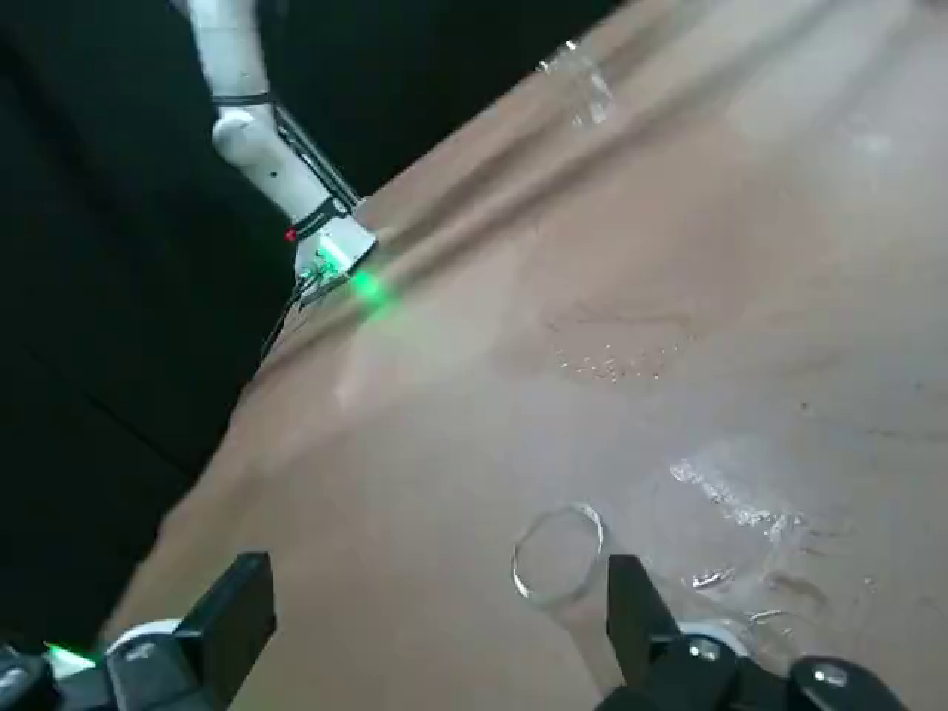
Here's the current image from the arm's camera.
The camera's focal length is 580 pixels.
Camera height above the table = 28.8 cm
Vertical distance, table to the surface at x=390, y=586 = 0.0 cm
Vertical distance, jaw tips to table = 18.5 cm
